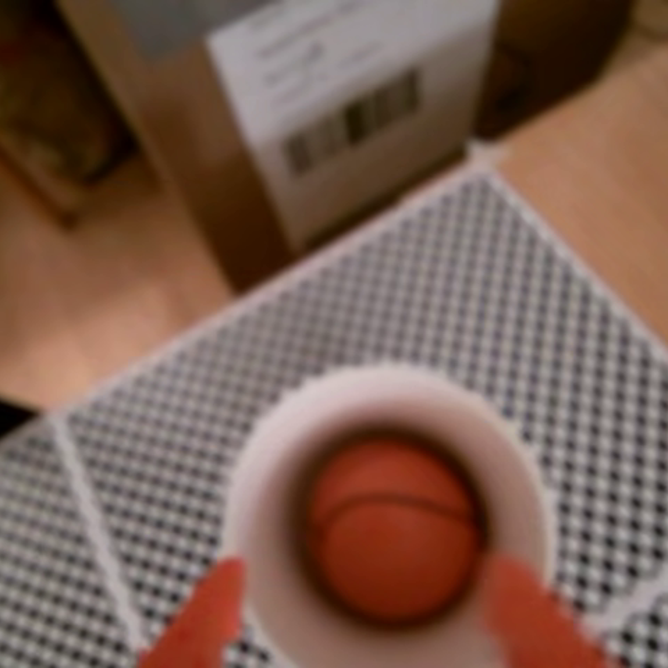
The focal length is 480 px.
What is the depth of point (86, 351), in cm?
91.9
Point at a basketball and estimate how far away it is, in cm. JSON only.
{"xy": [394, 518], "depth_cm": 16.2}
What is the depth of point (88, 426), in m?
0.267
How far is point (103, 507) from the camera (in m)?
0.251
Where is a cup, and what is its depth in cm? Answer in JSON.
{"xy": [308, 633], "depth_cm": 13.8}
